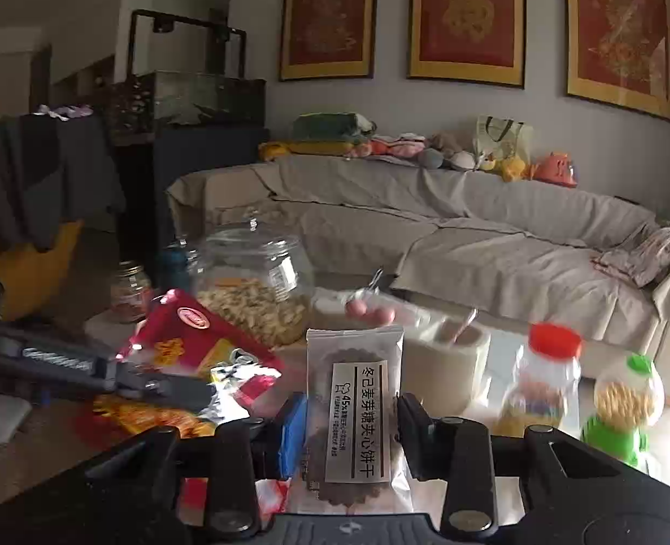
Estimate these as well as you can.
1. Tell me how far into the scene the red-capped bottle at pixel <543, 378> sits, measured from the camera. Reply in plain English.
0.39 metres.
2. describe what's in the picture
A black gripper holds a clear-wrapped snack with a white label in front of a table of jars and snack bags, with a fabric-covered sofa and framed red and gold pictures behind.
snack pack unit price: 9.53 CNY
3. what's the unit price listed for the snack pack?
The listed unit price is 9.53 CNY.
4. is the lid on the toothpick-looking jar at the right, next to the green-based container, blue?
No, that lid is red.
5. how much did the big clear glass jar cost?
Can't tell the jar's price from the photo.
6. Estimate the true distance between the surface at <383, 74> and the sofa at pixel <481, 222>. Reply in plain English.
Best guess: 1.09 metres.
